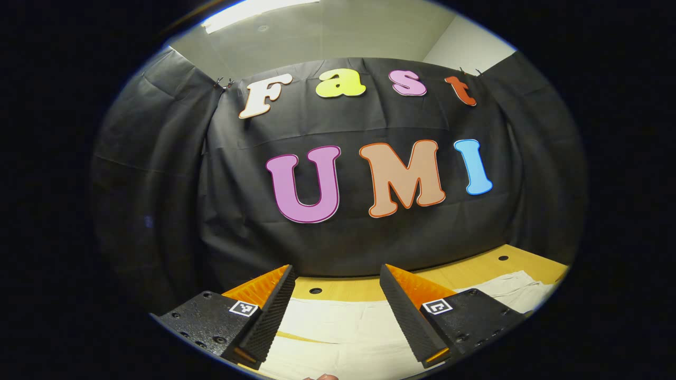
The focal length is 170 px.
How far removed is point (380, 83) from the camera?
67.1 centimetres

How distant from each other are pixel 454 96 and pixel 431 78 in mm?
191

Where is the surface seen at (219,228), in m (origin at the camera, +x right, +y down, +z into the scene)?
(-0.641, 0.219, 0.735)

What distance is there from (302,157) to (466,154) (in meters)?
0.81

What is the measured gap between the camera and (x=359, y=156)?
2.242ft

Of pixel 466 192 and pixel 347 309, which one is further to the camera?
pixel 466 192

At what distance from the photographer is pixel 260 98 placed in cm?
76.6

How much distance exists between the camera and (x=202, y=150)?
74.2cm

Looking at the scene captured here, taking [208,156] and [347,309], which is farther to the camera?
[208,156]

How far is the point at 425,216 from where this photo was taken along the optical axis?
0.68 metres

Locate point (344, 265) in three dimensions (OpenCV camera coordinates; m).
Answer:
(0.032, 0.377, 0.714)

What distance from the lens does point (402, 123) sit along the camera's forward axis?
67.5cm

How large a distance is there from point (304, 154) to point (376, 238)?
0.52 m

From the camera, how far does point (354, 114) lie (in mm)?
688

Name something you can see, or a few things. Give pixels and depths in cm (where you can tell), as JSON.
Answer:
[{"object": "wooden table", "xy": [464, 271], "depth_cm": 51.4}, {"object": "trousers", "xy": [338, 326]}]

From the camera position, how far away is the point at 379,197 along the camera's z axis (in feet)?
2.25

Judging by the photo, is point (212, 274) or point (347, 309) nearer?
point (347, 309)

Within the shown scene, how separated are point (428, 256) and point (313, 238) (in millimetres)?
555
